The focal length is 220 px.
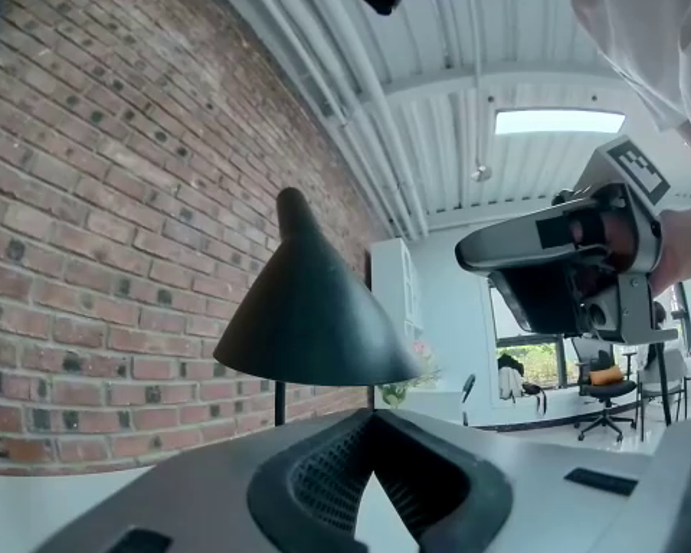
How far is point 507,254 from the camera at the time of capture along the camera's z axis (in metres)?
0.12

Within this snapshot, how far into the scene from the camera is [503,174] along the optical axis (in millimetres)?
2062

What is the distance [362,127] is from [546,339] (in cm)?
316.4

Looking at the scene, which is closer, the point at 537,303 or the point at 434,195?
the point at 537,303

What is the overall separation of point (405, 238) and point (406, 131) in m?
1.37

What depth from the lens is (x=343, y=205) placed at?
154.2 centimetres

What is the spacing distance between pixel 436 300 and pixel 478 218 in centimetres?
125.1

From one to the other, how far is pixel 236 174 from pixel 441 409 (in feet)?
5.28

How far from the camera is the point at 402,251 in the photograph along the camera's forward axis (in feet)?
5.50

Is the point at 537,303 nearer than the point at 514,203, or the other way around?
the point at 537,303

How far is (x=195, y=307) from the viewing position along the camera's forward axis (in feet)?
1.76

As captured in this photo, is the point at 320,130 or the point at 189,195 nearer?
the point at 189,195

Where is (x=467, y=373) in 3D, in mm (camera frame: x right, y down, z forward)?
(1372, 1088, 2070)

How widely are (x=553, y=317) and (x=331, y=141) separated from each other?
177.2 centimetres

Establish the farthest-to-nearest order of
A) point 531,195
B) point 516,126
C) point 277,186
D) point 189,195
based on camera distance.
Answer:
1. point 531,195
2. point 516,126
3. point 277,186
4. point 189,195

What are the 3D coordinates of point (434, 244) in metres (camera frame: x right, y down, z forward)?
(1.181, -0.458, 2.788)

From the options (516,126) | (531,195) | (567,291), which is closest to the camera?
(567,291)

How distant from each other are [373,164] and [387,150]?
0.795 ft

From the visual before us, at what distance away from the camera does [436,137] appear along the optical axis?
1.82 meters

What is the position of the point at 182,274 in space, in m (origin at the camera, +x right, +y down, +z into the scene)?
(-0.432, -0.016, 0.519)

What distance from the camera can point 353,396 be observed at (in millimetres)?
1197

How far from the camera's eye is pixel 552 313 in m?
0.13

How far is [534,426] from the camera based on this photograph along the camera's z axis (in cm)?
152.6
